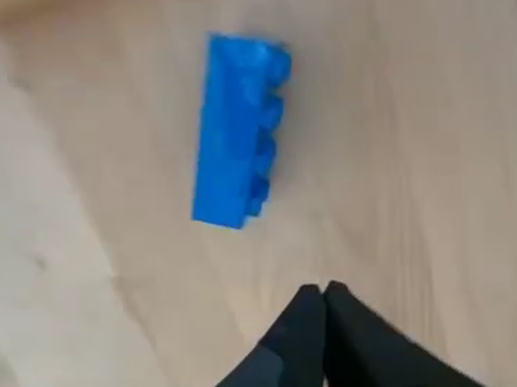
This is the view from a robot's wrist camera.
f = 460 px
- lens-to-blue block located at (x=250, y=62) distance: 6.3 inches.
- length (the blue block located at (x=250, y=62)): 2.8 inches.
- breadth of the blue block located at (x=250, y=62): 1.1 inches.
